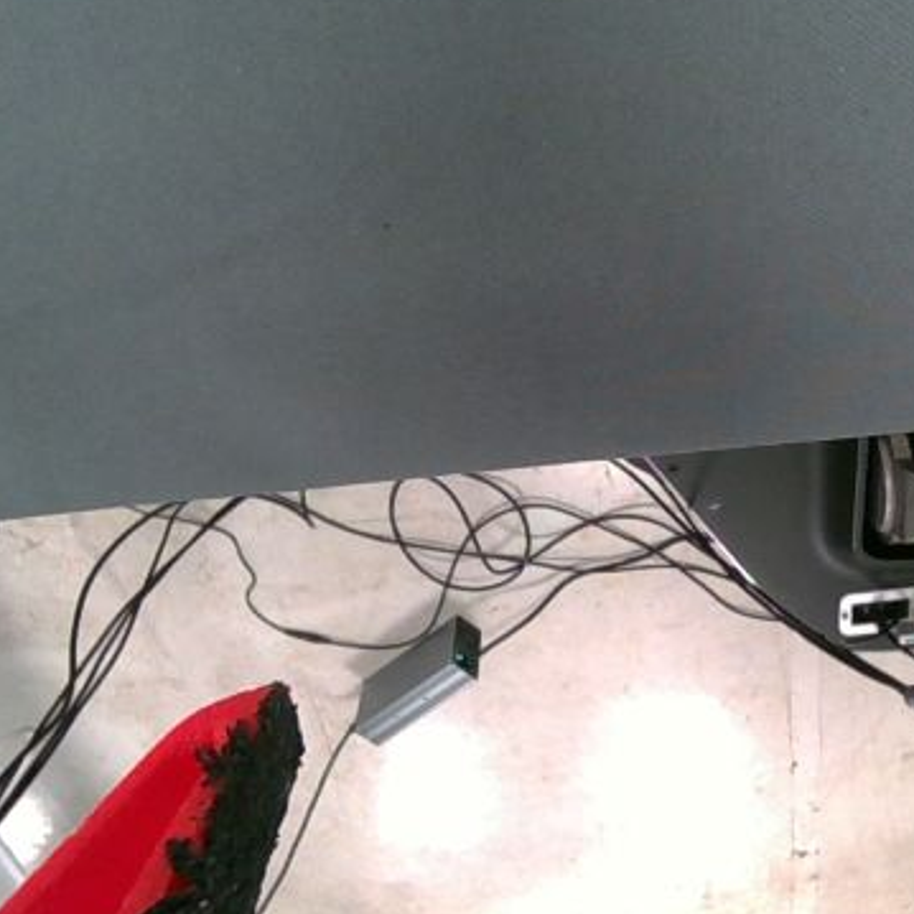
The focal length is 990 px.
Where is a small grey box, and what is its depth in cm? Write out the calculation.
Pixel: (444, 663)
Opposite edges: (355, 721), (480, 637)
Size in the image = sqrt((480 - 355)^2 + (721 - 637)^2) = 151 px
Real size ≈ 22.1 cm
Depth = focal length * real size / size in the image = 990 * 22.1 / 151 = 144.9 cm
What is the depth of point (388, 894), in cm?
190.0
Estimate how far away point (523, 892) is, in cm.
191.4
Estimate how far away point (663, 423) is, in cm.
22.8
